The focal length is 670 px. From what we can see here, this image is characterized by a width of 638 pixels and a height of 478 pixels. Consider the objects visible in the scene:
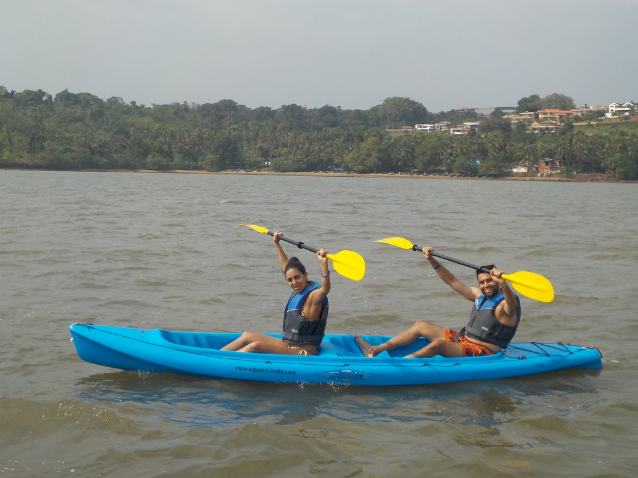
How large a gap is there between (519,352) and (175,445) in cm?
310

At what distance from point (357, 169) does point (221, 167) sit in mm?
14409

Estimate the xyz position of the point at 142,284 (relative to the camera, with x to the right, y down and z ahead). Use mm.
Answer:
(-2418, 629, 9141)

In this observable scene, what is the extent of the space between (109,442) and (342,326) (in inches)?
141

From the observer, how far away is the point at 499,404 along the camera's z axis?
5.18 m

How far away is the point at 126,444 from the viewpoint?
14.0 ft

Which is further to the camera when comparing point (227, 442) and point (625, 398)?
point (625, 398)

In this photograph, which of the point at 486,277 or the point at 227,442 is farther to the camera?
the point at 486,277

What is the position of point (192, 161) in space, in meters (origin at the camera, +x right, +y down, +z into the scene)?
(-13.30, -8.14, 69.81)

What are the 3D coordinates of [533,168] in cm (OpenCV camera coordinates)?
(2045, -670, 6359)

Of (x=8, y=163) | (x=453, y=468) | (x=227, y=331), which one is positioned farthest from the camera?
(x=8, y=163)

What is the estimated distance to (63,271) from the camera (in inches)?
386

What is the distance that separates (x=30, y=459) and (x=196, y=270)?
6.40 metres

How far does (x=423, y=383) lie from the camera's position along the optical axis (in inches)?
213

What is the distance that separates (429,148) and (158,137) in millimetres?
28210

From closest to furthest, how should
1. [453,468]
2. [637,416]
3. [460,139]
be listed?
[453,468] < [637,416] < [460,139]

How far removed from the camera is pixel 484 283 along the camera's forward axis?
547 centimetres

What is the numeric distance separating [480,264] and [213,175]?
183ft

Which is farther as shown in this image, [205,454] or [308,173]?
[308,173]

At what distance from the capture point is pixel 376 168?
7038cm

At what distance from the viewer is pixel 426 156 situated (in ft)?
224

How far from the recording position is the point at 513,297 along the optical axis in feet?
17.3

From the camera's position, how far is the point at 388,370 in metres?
5.30
